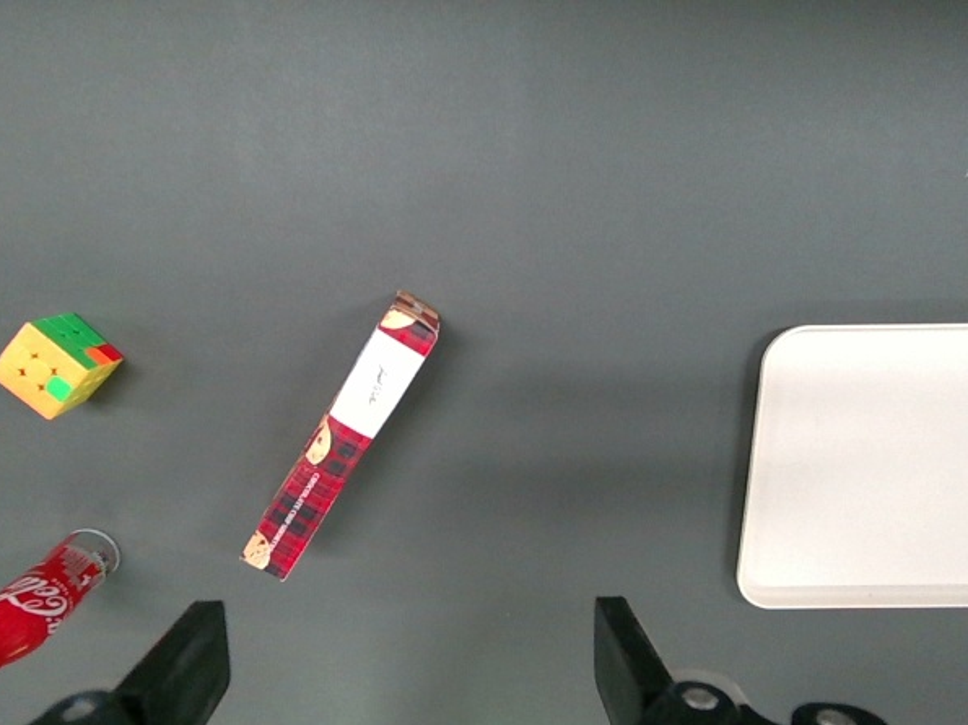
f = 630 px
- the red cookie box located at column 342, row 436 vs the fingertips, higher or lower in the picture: higher
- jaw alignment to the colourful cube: left 28 centimeters; up 3 centimeters
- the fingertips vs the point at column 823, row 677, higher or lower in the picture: higher
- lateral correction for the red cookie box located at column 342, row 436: left
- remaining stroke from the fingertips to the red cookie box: 29 centimeters
